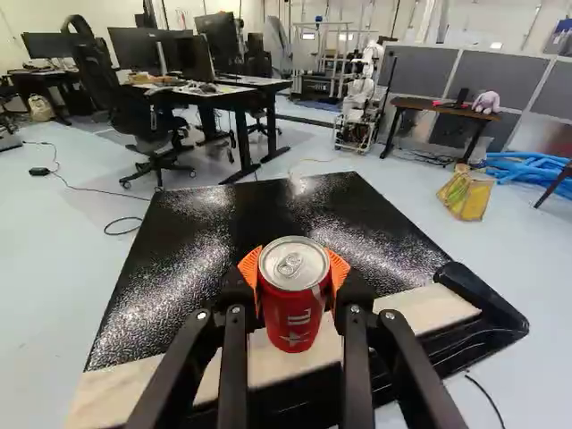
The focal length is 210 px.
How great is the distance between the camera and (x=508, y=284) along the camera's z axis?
1274mm

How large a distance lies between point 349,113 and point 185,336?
3.115m

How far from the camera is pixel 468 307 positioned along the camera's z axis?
10.26 inches

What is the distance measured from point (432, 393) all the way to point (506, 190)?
310.0 cm

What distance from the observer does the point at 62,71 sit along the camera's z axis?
2969 millimetres

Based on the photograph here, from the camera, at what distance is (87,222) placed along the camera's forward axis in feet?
5.105

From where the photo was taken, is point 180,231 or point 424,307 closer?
point 424,307

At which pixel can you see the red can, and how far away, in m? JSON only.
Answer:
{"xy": [290, 312], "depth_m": 0.161}

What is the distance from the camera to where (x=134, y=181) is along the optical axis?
204.8 cm

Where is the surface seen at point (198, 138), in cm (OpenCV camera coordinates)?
(-140.1, -124.9, 311.7)

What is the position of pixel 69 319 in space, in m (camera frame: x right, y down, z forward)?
(-1.083, 0.462, 0.994)

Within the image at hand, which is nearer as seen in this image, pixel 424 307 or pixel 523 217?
pixel 424 307

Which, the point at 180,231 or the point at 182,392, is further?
the point at 180,231

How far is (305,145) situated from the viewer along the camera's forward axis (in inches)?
120.79

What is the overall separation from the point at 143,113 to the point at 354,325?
1962 millimetres

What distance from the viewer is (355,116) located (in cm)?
271.3

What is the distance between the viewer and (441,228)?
5.512 ft

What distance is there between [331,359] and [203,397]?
120 mm
